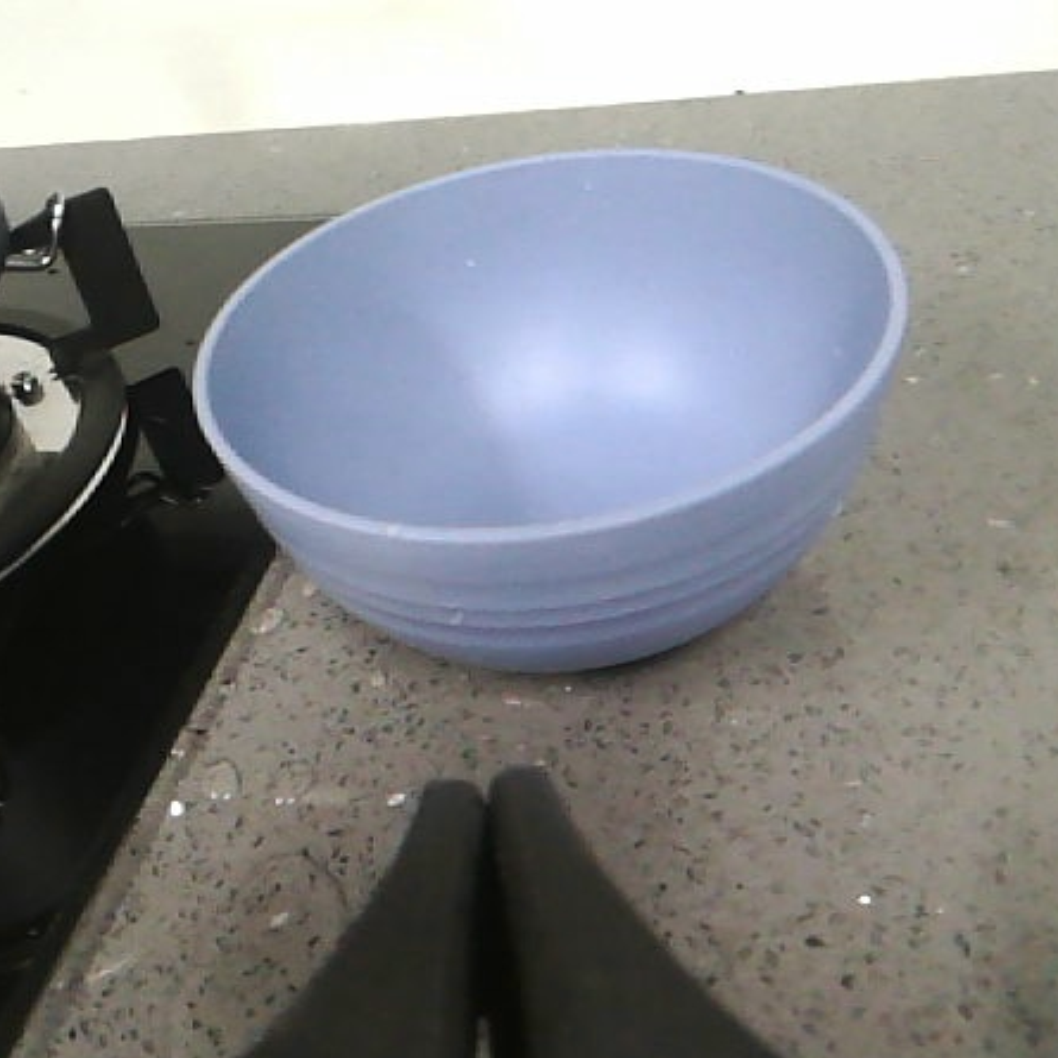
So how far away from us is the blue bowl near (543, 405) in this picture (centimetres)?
about 31.5 centimetres

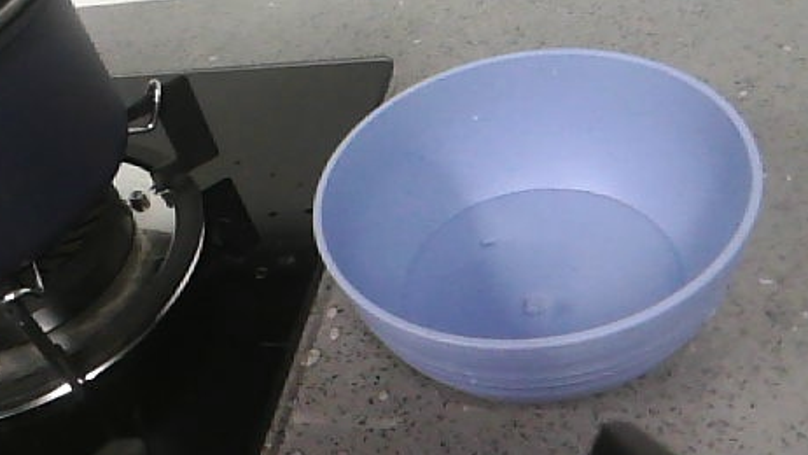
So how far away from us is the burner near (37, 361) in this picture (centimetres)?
about 36.4 centimetres

